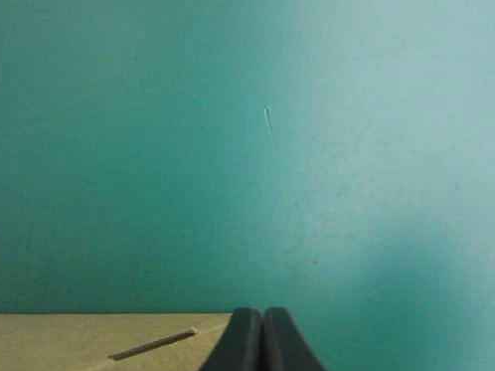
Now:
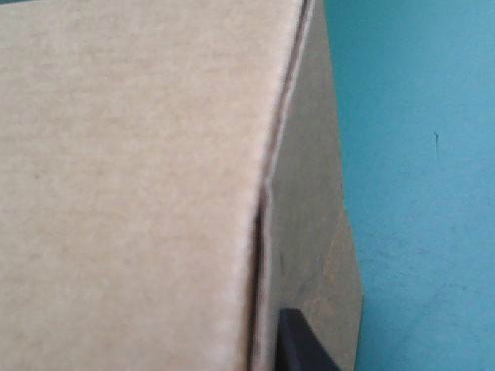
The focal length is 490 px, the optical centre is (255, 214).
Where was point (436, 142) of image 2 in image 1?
[259, 148]
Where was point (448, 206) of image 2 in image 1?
[279, 211]
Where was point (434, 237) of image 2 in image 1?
[273, 242]
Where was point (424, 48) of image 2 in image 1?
[230, 48]
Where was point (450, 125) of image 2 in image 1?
[267, 129]
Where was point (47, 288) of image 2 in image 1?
out of view
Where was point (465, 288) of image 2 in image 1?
[305, 285]
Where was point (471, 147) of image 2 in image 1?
[289, 148]
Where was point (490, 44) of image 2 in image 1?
[287, 33]
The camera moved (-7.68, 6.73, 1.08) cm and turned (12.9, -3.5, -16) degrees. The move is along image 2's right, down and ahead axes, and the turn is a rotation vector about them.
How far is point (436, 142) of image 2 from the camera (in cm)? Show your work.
In image 1: (259, 148)
Lens distortion: small
With the camera's turn undone = (259, 148) rotated by (-12.9, 3.5, 16) degrees = (291, 265)
Shift in x = 291 - 436 = -145 px
Pixels from centre = 291 - 255 = 36 px
Depth = (focal length * move right - pixels from centre * move ahead) / shift = (490 * (-7.68) - 36 * 1.08) / (-145) = (-3763.2 - 38.88) / (-145) = -3802.08 / (-145) = 26.2 cm
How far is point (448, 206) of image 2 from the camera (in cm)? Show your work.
In image 1: (279, 211)
Lens distortion: small
With the camera's turn undone = (279, 211) rotated by (-12.9, 3.5, 16) degrees = (294, 333)
Shift in x = 294 - 448 = -154 px
Pixels from centre = 294 - 255 = 39 px
Depth = (focal length * move right - pixels from centre * move ahead) / shift = (490 * (-7.68) - 39 * 1.08) / (-154) = (-3763.2 - 42.12) / (-154) = -3805.32 / (-154) = 24.7 cm
